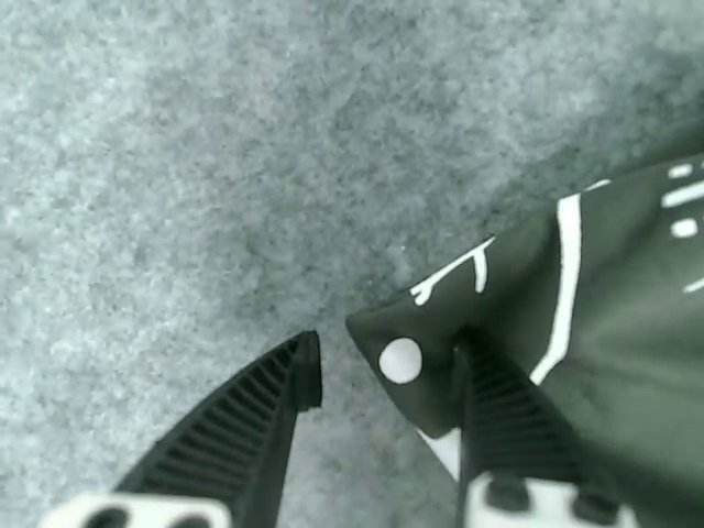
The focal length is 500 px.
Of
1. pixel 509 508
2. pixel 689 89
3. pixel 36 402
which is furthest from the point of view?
pixel 36 402

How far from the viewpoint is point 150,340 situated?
13.3 cm

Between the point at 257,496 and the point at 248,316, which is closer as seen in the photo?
the point at 257,496

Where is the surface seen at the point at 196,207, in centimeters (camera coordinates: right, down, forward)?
(-3.9, -1.5, 12.7)

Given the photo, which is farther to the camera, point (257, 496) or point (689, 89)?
point (689, 89)

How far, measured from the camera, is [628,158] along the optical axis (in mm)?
120

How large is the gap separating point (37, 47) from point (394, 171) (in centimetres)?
9.3

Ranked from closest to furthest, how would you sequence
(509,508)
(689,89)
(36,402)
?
(509,508)
(689,89)
(36,402)

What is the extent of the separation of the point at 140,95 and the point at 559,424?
119 mm

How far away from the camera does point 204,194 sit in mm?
126

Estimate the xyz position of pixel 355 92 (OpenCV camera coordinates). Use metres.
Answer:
(0.001, -0.042, 0.120)

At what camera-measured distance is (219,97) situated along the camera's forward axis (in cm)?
12.2

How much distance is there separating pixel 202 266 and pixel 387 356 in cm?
5.3

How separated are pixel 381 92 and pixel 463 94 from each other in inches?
0.78

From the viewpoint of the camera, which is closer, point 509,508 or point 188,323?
point 509,508

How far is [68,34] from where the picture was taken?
121mm

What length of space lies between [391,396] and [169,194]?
7.6 centimetres

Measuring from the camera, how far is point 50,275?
131mm

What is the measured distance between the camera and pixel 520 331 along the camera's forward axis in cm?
11.7

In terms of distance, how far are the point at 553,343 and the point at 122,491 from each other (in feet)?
0.304

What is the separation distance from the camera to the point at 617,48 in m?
0.116

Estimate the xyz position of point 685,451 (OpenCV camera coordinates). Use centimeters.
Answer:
(7.9, 4.4, 11.8)

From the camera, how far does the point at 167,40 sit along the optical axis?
0.120 meters
